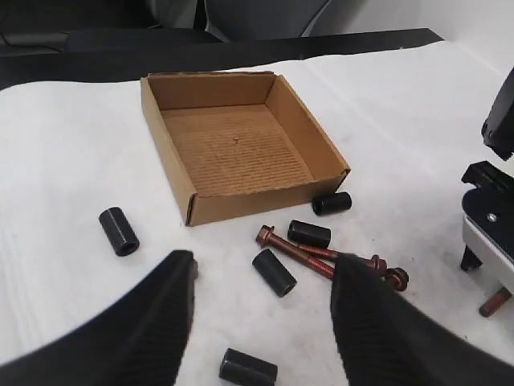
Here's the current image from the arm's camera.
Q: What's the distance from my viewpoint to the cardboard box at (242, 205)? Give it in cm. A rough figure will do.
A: Approximately 33 centimetres.
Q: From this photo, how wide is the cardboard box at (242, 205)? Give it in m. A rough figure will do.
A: I'd say 0.16 metres.
